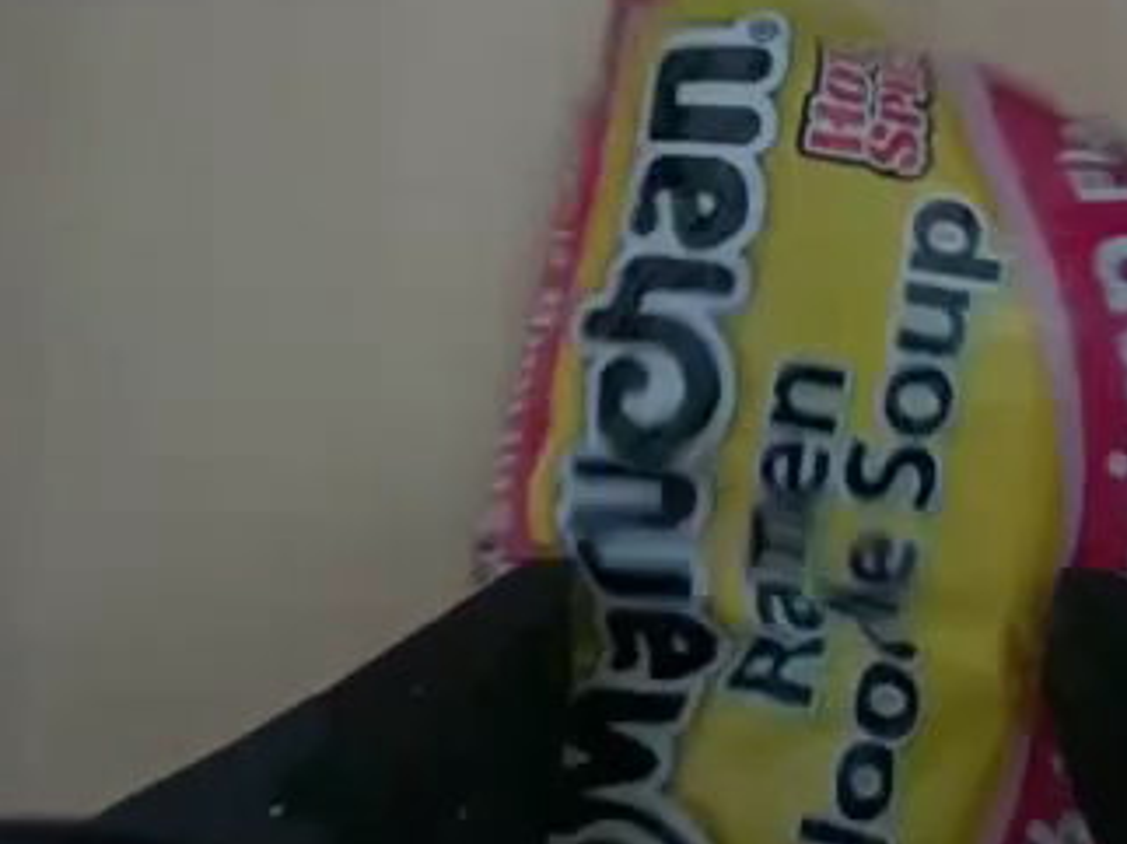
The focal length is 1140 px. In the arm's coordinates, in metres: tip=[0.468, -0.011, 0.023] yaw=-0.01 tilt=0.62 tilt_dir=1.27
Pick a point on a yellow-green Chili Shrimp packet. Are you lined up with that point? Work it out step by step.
Yellow-green Chili Shrimp packet: at (999, 450)
Spot straight below the gripper: (831, 621)
Gap right in the picture ≈ 0.012 m
Gap up in the picture ≈ 0.014 m
Picture right, in the arm's axes = (cos(yaw), sin(yaw)) = (cos(-0.01), sin(-0.01)) = (1.000, -0.010)
Picture up, in the arm's axes = (-sin(yaw), cos(yaw)) = (0.010, 1.000)
Move = gap right * picture right + gap up * picture up = 0.012 * (1.000, -0.010) + 0.014 * (0.010, 1.000) = (0.012, 0.014) m
New position = tip + move = (0.468, -0.011) + (0.012, 0.014) = (0.480, 0.003) m
Length of the move = sqrt(0.012^2 + 0.014^2) = 0.018 m
Lined up (within 0.02 m)? 0.018 < 0.02, so yes
